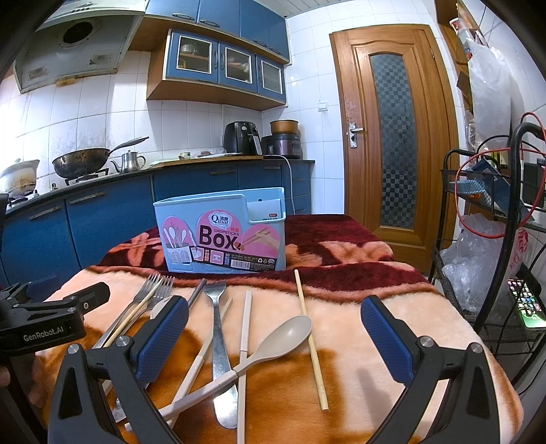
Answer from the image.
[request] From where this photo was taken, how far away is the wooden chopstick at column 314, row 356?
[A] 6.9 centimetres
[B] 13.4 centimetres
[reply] [B]
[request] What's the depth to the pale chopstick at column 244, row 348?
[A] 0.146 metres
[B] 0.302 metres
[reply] [A]
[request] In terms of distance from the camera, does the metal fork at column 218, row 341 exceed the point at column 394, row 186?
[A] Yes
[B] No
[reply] [B]
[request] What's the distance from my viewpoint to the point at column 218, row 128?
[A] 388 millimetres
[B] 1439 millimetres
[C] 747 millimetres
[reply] [B]
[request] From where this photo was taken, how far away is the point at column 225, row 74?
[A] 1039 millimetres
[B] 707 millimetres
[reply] [A]
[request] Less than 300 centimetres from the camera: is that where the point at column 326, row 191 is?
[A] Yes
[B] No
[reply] [A]
